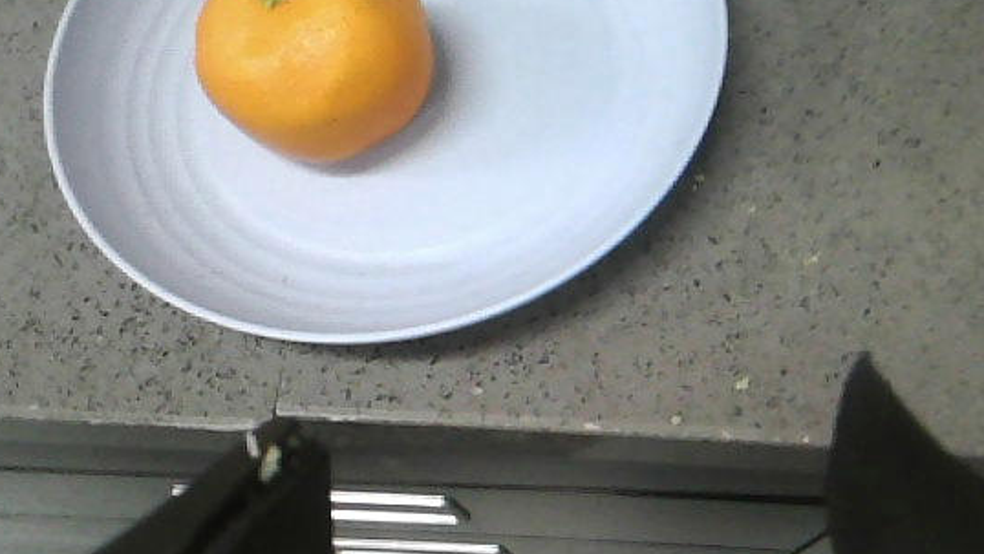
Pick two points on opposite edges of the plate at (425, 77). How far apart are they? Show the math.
True span: about 22.0 cm
Endpoints: (46, 77), (721, 77)
Span in the image = 721 - 46 = 675 px
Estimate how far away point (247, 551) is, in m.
0.091
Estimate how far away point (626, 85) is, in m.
0.314
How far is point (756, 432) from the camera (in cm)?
26.3
